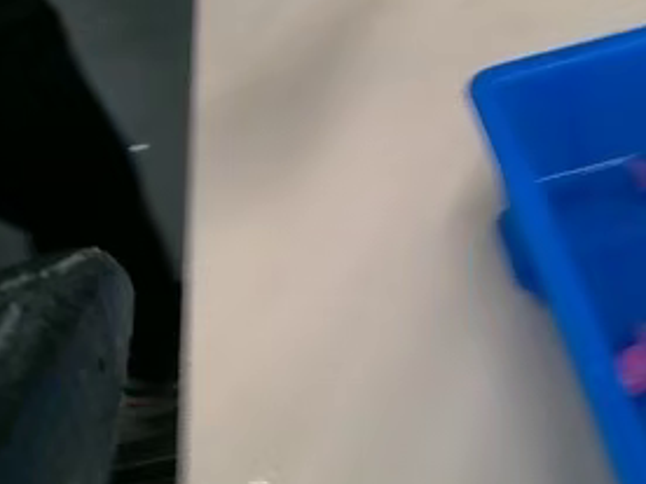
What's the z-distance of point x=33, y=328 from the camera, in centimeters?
It's 7.5 cm away.
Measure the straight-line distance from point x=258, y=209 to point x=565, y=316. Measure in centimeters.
Approximately 19.7 cm.
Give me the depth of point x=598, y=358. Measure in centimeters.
The camera is 23.9 cm from point x=598, y=358.
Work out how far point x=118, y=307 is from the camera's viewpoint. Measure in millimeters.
97 mm or so.
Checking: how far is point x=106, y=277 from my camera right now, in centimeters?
About 9.4 cm.
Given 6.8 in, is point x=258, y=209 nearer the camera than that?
no
